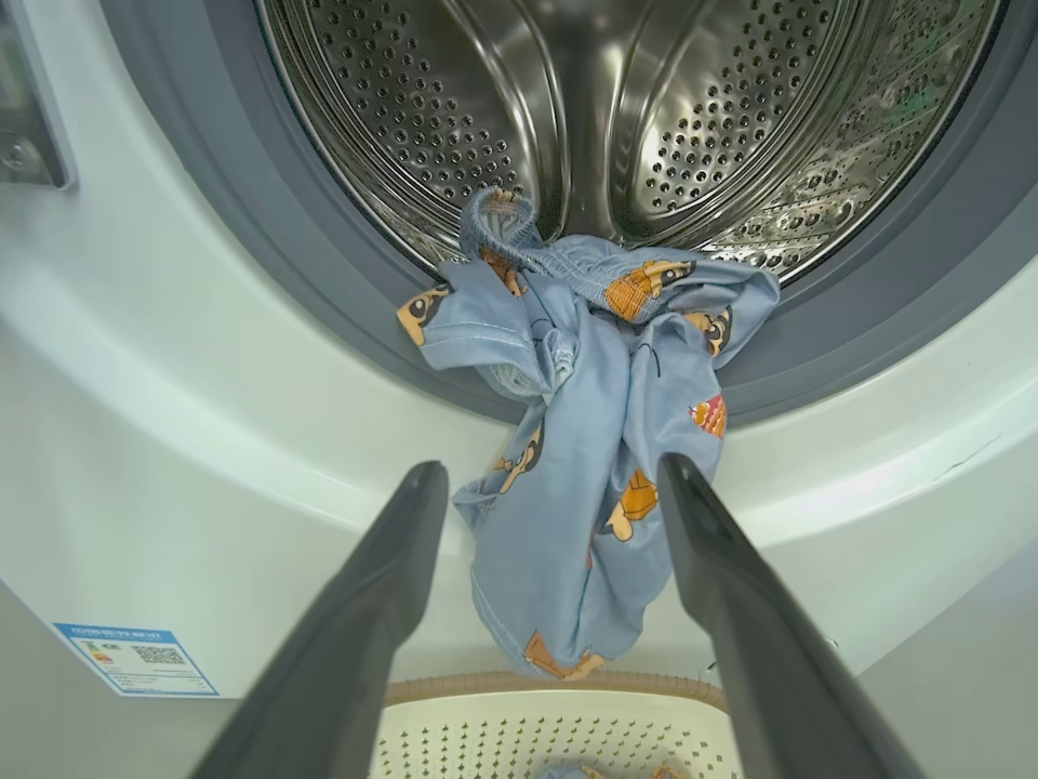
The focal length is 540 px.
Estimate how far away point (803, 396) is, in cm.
24.7
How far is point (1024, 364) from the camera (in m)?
0.238
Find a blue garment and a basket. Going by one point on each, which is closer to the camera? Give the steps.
Blue garment: pixel (595, 328), depth ≈ 22.3 cm
Basket: pixel (479, 726), depth ≈ 32.7 cm
Depths: 22.3 < 32.7
Closer to the camera: blue garment
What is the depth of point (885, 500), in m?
0.271
